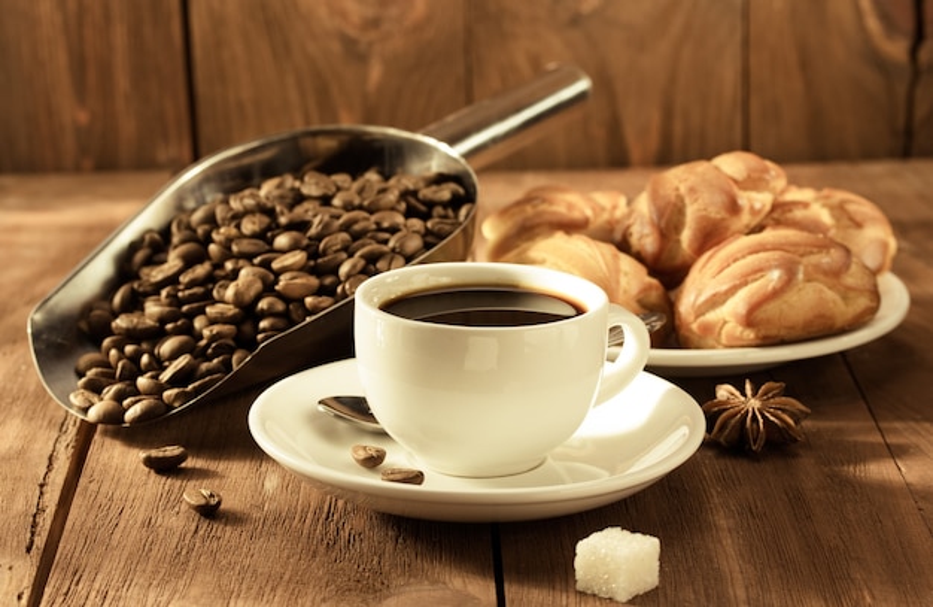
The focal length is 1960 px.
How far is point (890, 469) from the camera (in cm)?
61.5
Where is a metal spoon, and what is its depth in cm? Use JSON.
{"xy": [368, 419], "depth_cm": 61.5}
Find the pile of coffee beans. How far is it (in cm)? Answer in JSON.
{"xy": [249, 281], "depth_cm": 68.0}
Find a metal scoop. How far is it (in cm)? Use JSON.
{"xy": [277, 160], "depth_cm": 80.2}
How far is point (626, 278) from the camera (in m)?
0.70
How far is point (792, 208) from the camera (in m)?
0.76
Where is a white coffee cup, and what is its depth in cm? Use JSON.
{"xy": [488, 367], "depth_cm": 56.2}
